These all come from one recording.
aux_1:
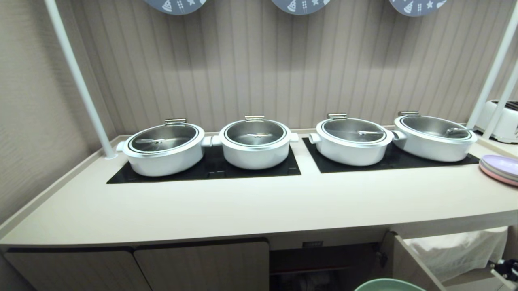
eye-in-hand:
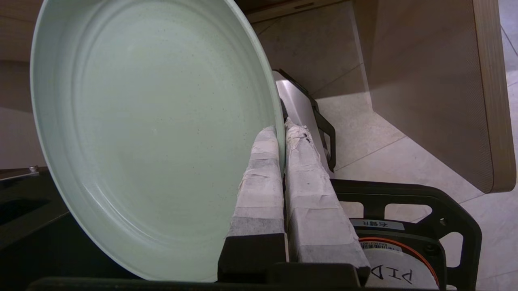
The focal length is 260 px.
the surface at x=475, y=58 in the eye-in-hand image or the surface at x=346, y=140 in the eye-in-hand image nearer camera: surface at x=475, y=58 in the eye-in-hand image
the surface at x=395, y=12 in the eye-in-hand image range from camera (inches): 16
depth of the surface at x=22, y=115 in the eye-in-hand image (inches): 41
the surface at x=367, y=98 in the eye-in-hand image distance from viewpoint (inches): 41
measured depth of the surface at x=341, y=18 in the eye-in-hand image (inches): 40
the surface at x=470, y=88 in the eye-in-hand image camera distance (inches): 9
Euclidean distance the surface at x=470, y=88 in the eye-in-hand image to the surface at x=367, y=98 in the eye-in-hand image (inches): 34
